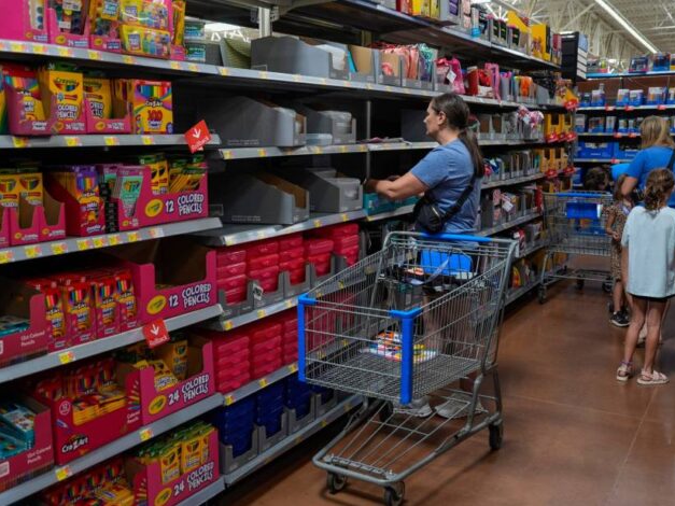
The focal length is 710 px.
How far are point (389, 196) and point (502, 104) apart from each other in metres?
2.88

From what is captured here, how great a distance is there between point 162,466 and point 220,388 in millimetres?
462

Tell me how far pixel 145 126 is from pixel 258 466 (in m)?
1.73

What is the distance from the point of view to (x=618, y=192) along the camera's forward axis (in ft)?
20.7

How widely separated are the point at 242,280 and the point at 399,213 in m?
1.64

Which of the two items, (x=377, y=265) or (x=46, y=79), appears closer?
(x=46, y=79)

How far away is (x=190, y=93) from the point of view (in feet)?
12.6

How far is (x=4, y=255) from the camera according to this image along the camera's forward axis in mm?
2280

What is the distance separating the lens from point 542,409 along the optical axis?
15.0ft

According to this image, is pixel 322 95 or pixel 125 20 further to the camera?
pixel 322 95

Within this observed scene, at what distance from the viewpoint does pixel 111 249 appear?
338 cm

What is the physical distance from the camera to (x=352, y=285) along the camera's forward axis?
3.91 meters

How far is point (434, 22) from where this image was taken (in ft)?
16.3

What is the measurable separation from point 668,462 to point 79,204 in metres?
3.24

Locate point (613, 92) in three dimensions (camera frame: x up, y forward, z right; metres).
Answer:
(2.87, 12.91, 4.92)

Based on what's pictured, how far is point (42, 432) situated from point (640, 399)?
3.79 meters

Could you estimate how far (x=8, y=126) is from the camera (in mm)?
2288

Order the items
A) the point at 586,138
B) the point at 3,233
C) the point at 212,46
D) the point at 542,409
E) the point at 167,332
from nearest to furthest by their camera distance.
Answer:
the point at 3,233, the point at 167,332, the point at 212,46, the point at 542,409, the point at 586,138

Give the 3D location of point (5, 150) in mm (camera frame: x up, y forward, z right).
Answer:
(399, 2733, -1287)

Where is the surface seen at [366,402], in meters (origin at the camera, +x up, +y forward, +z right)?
(-0.78, 3.76, 0.15)

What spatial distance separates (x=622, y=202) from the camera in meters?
6.45

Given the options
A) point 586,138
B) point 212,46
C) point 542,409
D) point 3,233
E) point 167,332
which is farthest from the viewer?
point 586,138

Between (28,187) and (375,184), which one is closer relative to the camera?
(28,187)
